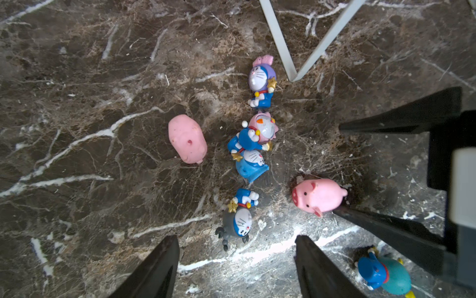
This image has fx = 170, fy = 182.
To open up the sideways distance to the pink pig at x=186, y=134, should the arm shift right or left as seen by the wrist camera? right
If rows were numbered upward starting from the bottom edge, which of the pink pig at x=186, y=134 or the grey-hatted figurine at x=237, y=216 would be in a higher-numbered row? the pink pig
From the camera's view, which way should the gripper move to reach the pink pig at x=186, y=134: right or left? left
